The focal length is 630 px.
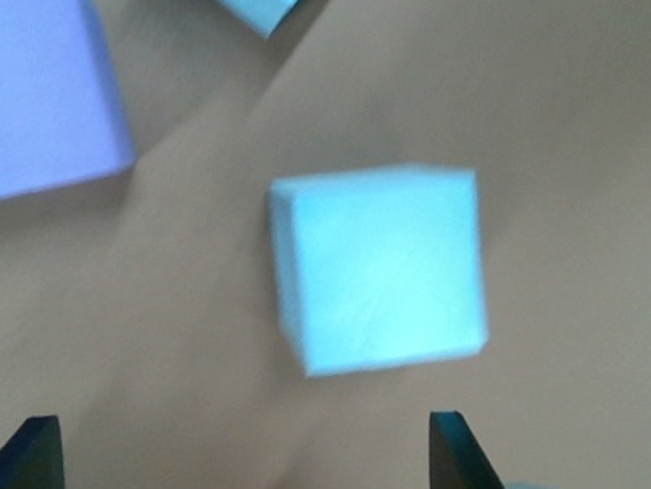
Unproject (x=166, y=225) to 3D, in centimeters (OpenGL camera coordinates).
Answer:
(-6.3, 0.8, -24.5)

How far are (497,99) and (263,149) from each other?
10.2 centimetres

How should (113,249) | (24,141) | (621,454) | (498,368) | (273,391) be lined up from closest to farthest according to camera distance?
(24,141) → (113,249) → (273,391) → (498,368) → (621,454)

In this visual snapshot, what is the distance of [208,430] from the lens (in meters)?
0.26

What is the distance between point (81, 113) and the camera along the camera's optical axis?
0.582ft

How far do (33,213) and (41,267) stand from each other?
0.069 ft

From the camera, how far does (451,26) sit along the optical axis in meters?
0.26

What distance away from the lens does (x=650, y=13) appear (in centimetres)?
27.2

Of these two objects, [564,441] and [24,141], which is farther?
[564,441]

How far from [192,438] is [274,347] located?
51 millimetres

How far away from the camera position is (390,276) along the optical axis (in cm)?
20.6

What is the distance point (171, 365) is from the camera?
25.5 cm

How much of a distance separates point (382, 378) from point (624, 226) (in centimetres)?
12.8

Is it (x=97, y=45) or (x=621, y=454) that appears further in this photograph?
(x=621, y=454)

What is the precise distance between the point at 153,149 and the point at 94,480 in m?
0.14

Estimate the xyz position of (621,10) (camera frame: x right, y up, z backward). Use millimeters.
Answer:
(128, 101, -269)

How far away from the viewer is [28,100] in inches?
6.84

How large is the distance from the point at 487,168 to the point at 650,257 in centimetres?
9.0

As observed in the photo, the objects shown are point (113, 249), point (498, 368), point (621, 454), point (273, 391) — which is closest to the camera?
point (113, 249)

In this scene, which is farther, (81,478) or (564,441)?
(564,441)

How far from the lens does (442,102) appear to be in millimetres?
260

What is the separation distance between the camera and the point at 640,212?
28.8cm

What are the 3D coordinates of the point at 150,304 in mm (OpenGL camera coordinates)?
(-70, -24, -249)
